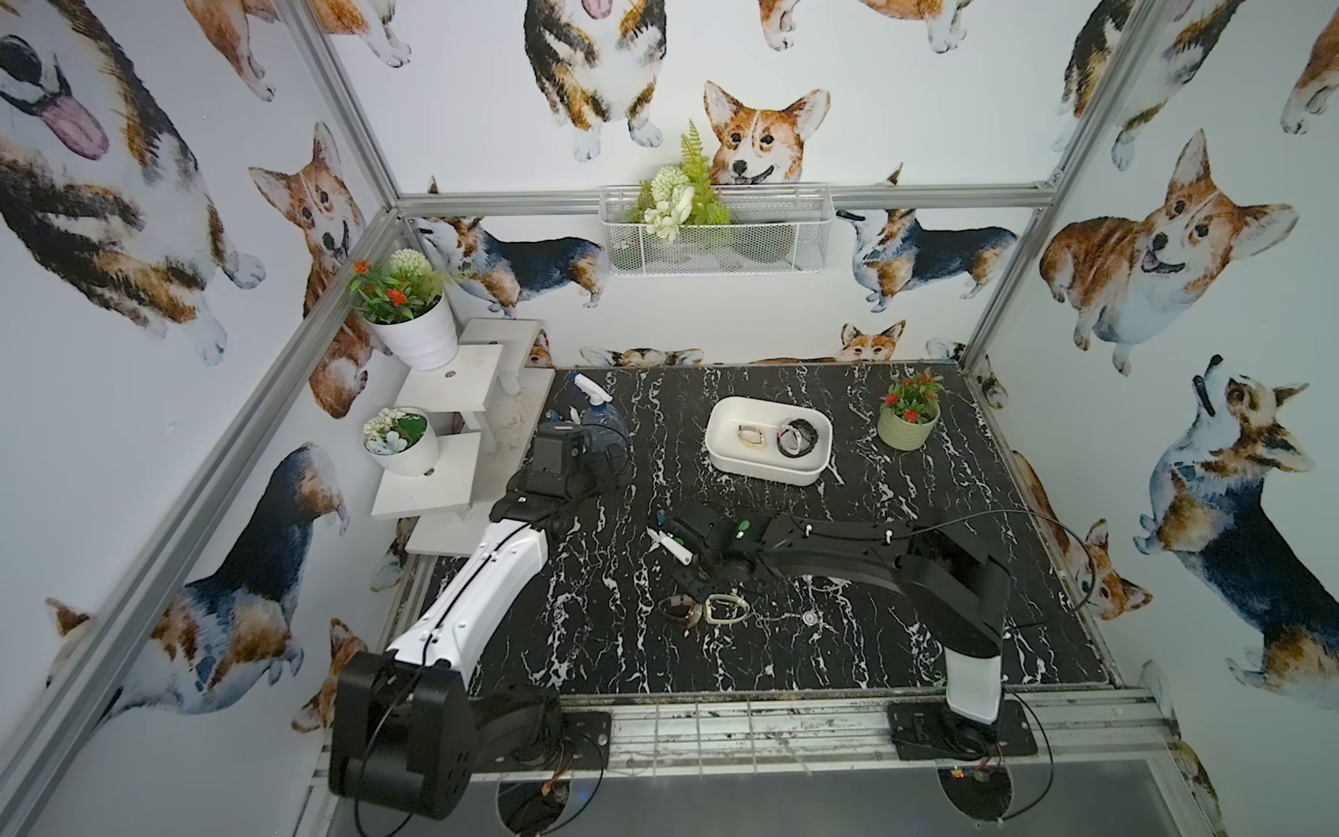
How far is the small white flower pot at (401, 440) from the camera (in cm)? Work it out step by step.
Edge pixels: (401, 406), (401, 473)
Actual span ≈ 10.9 cm
Apparent span = 473 - 406 = 67 px
Focal length ≈ 520 px
Distance from the camera = focal length × actual span / apparent span = 520 × 10.9 / 67 = 84.6 cm
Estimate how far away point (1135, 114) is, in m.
0.806
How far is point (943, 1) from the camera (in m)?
0.753
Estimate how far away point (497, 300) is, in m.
1.128
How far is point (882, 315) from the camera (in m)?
1.181
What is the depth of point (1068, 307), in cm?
95.6
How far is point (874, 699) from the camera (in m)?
0.790
